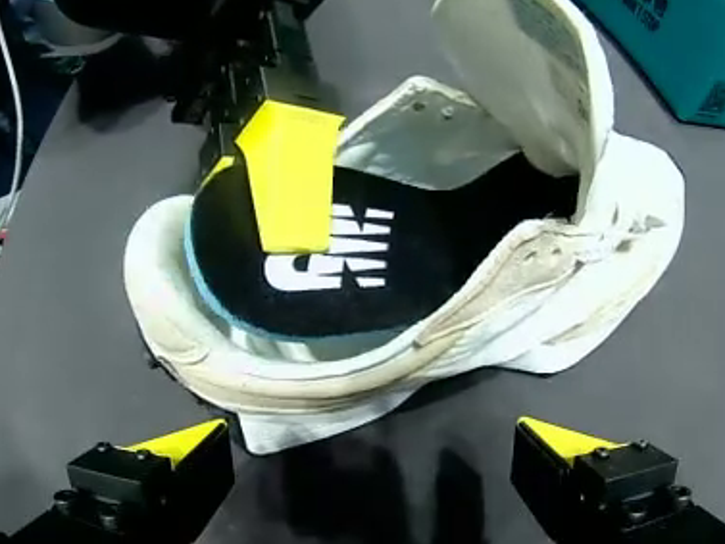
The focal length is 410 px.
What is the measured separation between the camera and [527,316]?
0.460 feet

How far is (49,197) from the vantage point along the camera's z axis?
0.271 metres

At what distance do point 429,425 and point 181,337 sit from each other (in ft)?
0.423

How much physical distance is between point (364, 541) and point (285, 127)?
176 millimetres

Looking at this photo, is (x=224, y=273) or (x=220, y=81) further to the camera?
(x=220, y=81)

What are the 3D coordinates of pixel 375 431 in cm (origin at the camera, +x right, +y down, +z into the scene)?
(0.6, 7.7, 18.6)

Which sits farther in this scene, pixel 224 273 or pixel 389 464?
pixel 389 464

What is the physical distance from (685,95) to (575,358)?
0.958 ft

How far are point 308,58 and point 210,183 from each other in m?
0.048

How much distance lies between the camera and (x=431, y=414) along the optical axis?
18.9 centimetres

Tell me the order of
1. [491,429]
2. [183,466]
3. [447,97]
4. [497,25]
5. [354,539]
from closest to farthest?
[183,466] < [497,25] < [447,97] < [354,539] < [491,429]

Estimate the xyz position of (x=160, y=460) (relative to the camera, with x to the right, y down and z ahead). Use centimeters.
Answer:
(-4.1, 3.8, 6.9)

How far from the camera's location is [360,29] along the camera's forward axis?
34.0 cm

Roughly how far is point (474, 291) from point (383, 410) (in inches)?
3.77

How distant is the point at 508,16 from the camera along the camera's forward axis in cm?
9.4

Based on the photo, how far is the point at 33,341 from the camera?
21.3cm

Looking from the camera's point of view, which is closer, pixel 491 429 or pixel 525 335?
pixel 525 335

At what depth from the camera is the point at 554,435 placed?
9.2cm

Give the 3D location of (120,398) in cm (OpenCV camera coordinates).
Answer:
(-13.9, 7.2, 19.6)

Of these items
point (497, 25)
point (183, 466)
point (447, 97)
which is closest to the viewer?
point (183, 466)

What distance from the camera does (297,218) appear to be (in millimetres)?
108

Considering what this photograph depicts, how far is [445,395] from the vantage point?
192 mm

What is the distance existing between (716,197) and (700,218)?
42mm
